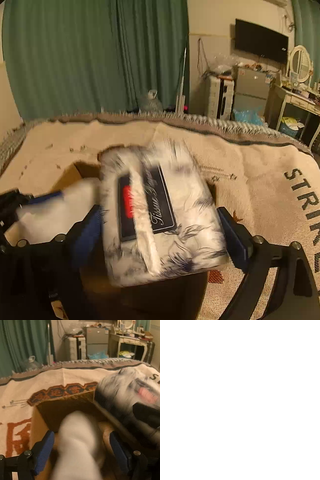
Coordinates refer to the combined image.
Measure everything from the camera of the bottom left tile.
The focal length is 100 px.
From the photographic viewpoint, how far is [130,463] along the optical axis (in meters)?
0.06

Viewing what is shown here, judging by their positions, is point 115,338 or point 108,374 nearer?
point 108,374

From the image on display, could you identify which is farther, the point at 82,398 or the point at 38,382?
the point at 38,382

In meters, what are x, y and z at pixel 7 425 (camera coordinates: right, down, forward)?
(-0.205, 0.068, 0.226)

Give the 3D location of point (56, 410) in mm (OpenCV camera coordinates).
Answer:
(-42, 18, 181)

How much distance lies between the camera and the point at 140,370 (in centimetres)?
40.2

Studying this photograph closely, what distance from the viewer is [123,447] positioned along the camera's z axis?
0.07 m

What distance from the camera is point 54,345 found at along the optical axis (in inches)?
66.67

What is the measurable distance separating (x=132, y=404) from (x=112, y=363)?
1.456 ft

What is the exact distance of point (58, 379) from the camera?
0.38 m

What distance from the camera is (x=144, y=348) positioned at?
5.256 feet

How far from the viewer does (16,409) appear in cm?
27.9

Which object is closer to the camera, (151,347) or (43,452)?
(43,452)

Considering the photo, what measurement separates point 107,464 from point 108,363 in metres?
0.46

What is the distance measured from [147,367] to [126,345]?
5.827 ft

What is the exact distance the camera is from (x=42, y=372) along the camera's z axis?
0.42 m

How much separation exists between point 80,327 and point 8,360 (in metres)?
1.43
